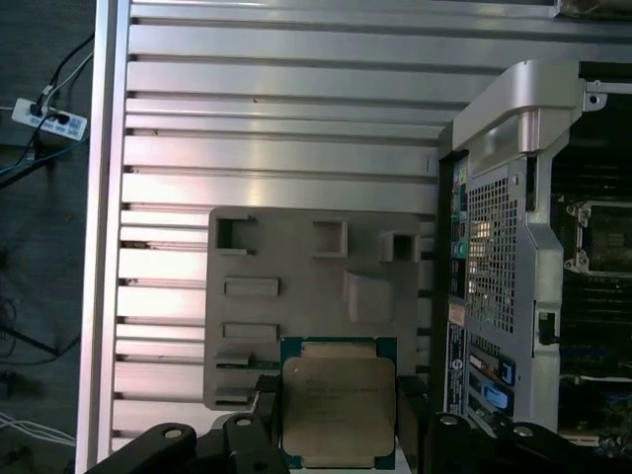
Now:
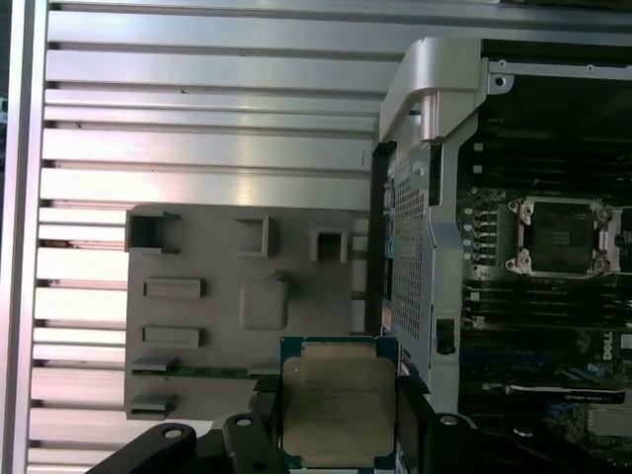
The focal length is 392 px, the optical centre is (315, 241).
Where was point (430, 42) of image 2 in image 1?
[531, 65]
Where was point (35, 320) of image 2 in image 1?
[117, 317]
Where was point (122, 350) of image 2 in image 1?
[202, 345]
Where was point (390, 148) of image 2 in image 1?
[459, 156]
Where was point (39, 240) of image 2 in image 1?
[120, 241]
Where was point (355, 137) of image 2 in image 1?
[419, 145]
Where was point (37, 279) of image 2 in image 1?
[118, 279]
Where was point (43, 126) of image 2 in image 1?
[125, 134]
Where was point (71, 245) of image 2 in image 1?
[149, 246]
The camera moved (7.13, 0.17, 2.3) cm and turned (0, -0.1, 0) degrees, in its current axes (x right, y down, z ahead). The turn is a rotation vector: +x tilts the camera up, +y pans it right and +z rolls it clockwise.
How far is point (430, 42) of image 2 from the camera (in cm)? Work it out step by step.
In image 1: (531, 65)
Lens distortion: small
Corrected for the turn = (531, 65) rotated by (0, 0.1, 0) degrees = (532, 65)
Shift in x = 532 - 430 = 102 px
Pixels from centre = 532 - 315 = 217 px
Depth = (focal length · move right - pixels from centre · move ahead) / shift = (392 · 7.13 - 217 · 2.3) / 102 = (2794.96 - 499.1) / 102 = 2295.86 / 102 = 22.5 cm
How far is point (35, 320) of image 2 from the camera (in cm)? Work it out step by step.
In image 1: (117, 317)
Lens distortion: small
Corrected for the turn = (117, 317) rotated by (0, 0.1, 0) degrees = (118, 317)
Shift in x = 118 - 35 = 83 px
Pixels from centre = 118 - 315 = -197 px
Depth = (focal length · move right - pixels from centre · move ahead) / shift = (392 · 7.13 - (-197) · 2.3) / 83 = (2794.96 - (-453.1)) / 83 = 3248.06 / 83 = 39.1 cm
